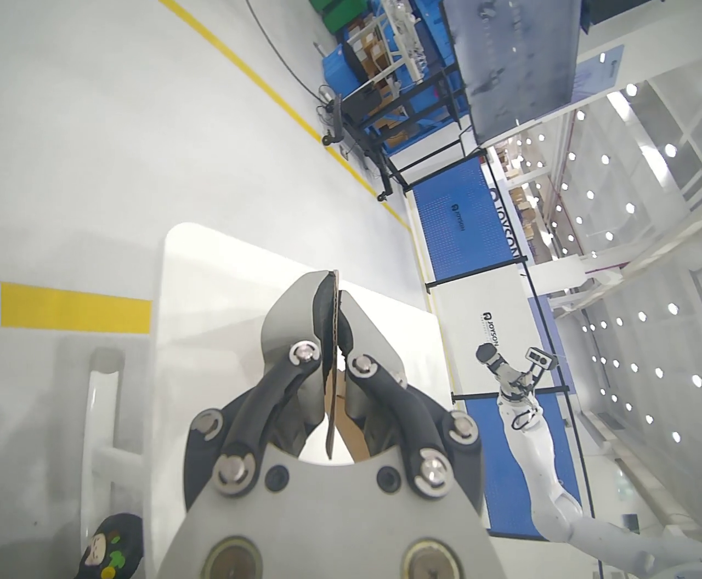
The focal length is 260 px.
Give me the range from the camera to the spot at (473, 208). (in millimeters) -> I'd estimate 3316mm.
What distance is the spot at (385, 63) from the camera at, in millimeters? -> 2567mm.
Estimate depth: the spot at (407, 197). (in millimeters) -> It's about 3906mm away.
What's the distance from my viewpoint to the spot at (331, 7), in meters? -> 2.876m, roughly.
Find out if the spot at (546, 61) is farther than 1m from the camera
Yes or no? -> Yes.
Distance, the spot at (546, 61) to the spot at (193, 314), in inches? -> Estimated: 100.4in.
